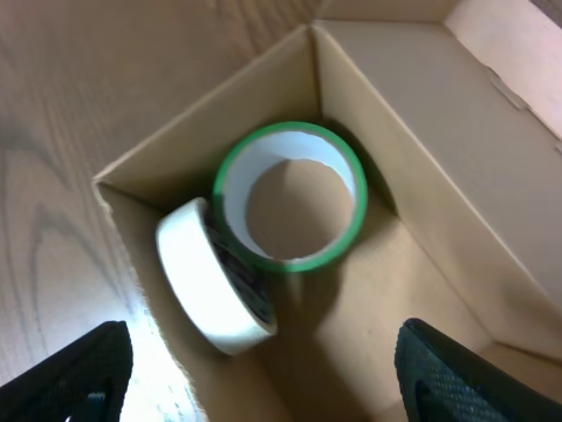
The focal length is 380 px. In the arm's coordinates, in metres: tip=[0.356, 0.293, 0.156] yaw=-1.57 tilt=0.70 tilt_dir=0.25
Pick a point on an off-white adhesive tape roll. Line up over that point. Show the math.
Off-white adhesive tape roll: at (217, 286)
Going straight down, the gripper lands at: (313, 321)
Gap right in the image ~ -0.037 m
Gap up in the image ~ 0.019 m
Image right, in the arm's axes = (cos(yaw), sin(yaw)) = (cos(-1.57), sin(-1.57)) = (0.001, -1.000)
Image up, in the arm's axes = (-sin(yaw), cos(yaw)) = (1.000, 0.001)
Move = gap right * image right + gap up * image up = -0.037 * (0.001, -1.000) + 0.019 * (1.000, 0.001) = (0.019, 0.037) m
New position = tip + move = (0.356, 0.293) + (0.019, 0.037) = (0.375, 0.330) m
Length of the move = sqrt(0.019**2 + 0.037**2) = 0.042 m
Already lined up (within 0.02 m)? 0.042 >= 0.02, so no
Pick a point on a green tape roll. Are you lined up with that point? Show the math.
Green tape roll: at (290, 140)
Going straight down, the gripper lands at: (313, 321)
Gap right in the image ~ -0.008 m
Gap up in the image ~ 0.112 m
Image right, in the arm's axes = (cos(yaw), sin(yaw)) = (cos(-1.57), sin(-1.57)) = (0.001, -1.000)
Image up, in the arm's axes = (-sin(yaw), cos(yaw)) = (1.000, 0.001)
Move = gap right * image right + gap up * image up = -0.008 * (0.001, -1.000) + 0.112 * (1.000, 0.001) = (0.112, 0.008) m
New position = tip + move = (0.356, 0.293) + (0.112, 0.008) = (0.468, 0.301) m
Length of the move = sqrt(0.112**2 + 0.008**2) = 0.112 m
Lined up (within 0.02 m)? 0.112 >= 0.02, so no
